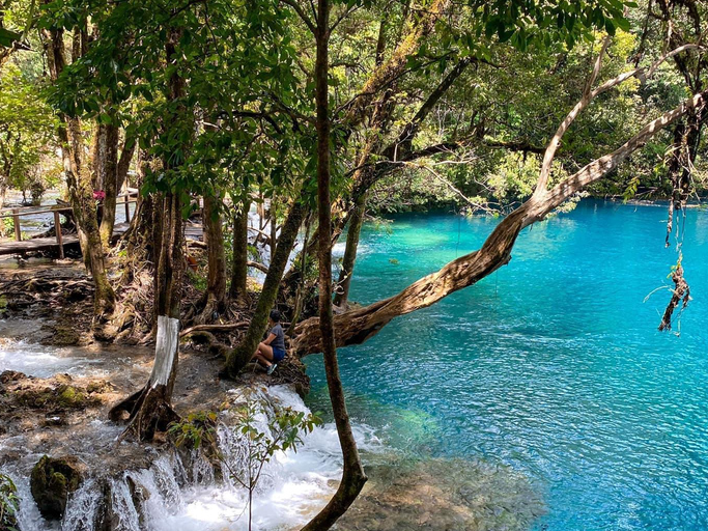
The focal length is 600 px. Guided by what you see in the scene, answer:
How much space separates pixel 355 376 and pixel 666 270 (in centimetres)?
1449

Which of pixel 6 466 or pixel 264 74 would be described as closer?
pixel 264 74

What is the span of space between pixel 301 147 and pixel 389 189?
9.28 metres

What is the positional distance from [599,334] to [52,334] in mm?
11640

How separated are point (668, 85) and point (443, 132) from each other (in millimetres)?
25165

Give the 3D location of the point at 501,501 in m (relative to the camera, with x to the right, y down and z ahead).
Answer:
(1.81, 2.89, 7.43)

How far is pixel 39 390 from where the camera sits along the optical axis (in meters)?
7.21

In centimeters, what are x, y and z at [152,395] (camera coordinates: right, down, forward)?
(-208, 134, 623)

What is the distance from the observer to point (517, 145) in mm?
10908

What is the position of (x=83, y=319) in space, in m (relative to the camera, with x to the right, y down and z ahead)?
(-4.61, 0.93, 10.28)

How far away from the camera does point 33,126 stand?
9065 mm

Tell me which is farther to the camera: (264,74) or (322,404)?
(322,404)

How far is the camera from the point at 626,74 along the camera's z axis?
580cm

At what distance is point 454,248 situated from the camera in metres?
25.4

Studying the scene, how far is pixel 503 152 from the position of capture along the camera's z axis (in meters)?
11.5

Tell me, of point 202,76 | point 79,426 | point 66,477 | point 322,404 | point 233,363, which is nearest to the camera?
point 202,76

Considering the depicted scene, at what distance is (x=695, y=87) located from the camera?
6.47 m

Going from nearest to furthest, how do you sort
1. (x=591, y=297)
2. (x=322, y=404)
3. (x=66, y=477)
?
(x=66, y=477), (x=322, y=404), (x=591, y=297)

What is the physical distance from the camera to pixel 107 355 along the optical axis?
8.95 meters

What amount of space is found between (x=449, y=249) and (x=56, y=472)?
20919 mm

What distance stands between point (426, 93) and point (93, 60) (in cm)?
751

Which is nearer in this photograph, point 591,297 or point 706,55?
point 706,55

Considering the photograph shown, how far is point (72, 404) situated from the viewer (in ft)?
23.0
